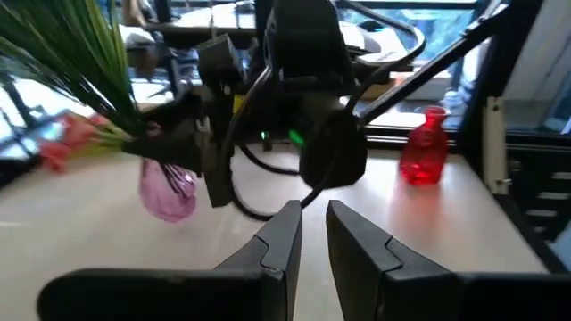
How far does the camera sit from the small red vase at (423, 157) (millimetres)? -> Around 438mm.
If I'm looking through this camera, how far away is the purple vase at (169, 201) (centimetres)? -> Around 31.4cm.
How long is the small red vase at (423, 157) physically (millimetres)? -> Around 122mm.
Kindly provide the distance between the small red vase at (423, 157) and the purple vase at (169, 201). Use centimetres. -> Around 36.0cm.
